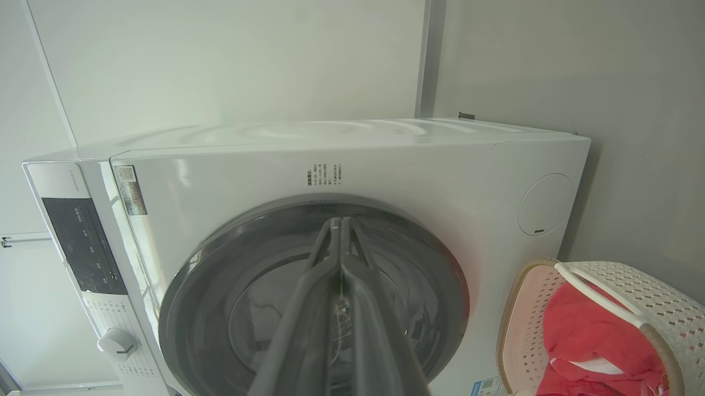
Query: Tell me how far into the scene the spot at 164,73 sits, measured from the camera. (in centimeters)
Result: 79.0 centimetres.
Query: What's the as-the-crow-flies distance from the basket at 523,330 to the spot at 146,40, in centimeters?
Result: I'd say 116.2 centimetres.
Query: What distance is the basket at 523,330 from the camera at, in centimeters?
Result: 46.3 centimetres or so.
